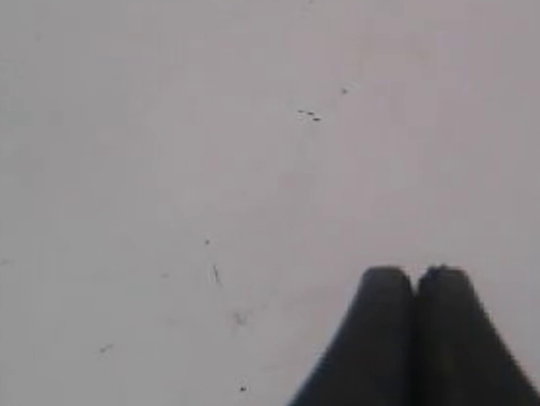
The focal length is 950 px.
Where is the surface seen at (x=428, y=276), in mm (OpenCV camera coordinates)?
(41, 19, 251)

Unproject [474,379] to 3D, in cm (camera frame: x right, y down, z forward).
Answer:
(1.9, 1.6, 9.0)

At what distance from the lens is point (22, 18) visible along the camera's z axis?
0.36 m

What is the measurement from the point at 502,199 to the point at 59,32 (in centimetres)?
17.4

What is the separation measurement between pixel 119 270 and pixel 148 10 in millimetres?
118

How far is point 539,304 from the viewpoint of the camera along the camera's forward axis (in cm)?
25.6

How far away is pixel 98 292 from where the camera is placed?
27.8 centimetres

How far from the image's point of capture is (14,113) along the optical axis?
33.0 cm

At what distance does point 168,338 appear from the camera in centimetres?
26.6

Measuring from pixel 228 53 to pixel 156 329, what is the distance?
0.11 meters

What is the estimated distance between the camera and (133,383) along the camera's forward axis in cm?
25.9

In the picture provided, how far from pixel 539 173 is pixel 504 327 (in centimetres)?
5.6

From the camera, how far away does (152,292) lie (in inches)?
10.86

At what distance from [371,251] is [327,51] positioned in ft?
0.29

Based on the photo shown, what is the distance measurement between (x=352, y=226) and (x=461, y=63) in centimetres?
8.0

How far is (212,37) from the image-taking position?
345 mm

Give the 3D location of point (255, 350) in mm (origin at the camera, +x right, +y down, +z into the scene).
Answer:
(-3, 38, 260)

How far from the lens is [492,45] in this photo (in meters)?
0.33
